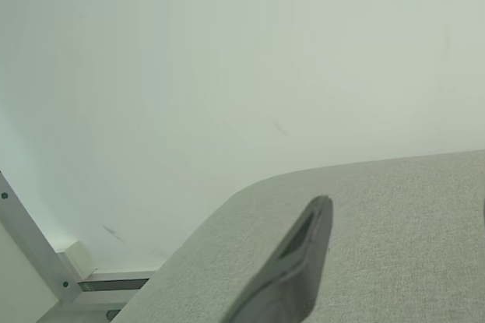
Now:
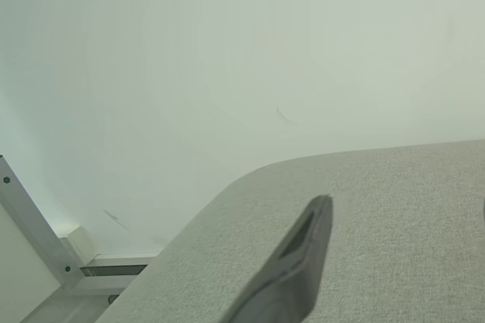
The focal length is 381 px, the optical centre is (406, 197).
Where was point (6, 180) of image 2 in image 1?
[4, 195]
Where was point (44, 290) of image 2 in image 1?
[42, 305]
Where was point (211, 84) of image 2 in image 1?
[209, 98]
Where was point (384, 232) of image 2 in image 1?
[384, 246]
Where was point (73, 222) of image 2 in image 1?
[71, 236]
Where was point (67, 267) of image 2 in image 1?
[65, 282]
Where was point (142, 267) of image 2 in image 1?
[141, 281]
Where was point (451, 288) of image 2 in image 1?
[453, 303]
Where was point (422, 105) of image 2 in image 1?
[420, 116]
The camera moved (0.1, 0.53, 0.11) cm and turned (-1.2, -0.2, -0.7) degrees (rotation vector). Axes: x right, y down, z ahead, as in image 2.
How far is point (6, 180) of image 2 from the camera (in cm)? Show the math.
Match in image 1: (4, 195)
Lens distortion: too large to triangulate
Depth ≈ 73.6 cm
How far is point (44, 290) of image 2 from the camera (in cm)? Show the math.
Match in image 1: (42, 305)
Lens distortion: too large to triangulate
Depth ≈ 80.3 cm
